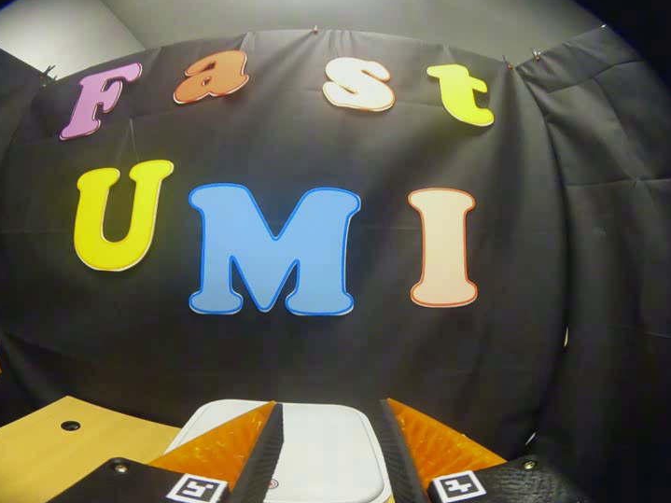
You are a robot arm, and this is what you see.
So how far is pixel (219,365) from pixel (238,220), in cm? 34.7 centimetres
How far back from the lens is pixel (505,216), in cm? 66.3 centimetres
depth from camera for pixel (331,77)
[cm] 62.8 centimetres
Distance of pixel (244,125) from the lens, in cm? 59.5 centimetres
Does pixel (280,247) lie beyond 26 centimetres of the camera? yes
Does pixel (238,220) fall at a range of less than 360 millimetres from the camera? no
